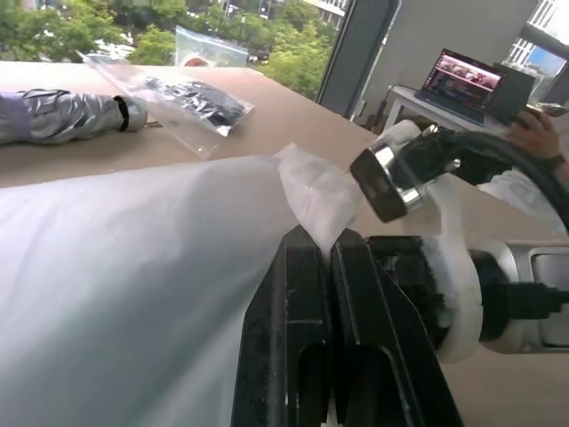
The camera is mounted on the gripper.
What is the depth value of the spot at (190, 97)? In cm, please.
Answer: roughly 47 centimetres
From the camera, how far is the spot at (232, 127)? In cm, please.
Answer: roughly 48 centimetres
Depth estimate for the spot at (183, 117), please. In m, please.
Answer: roughly 0.44 metres
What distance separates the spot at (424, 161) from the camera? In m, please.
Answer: roughly 0.15 metres
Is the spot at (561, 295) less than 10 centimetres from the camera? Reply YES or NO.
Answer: NO
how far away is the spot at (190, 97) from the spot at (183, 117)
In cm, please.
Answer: roughly 4 centimetres
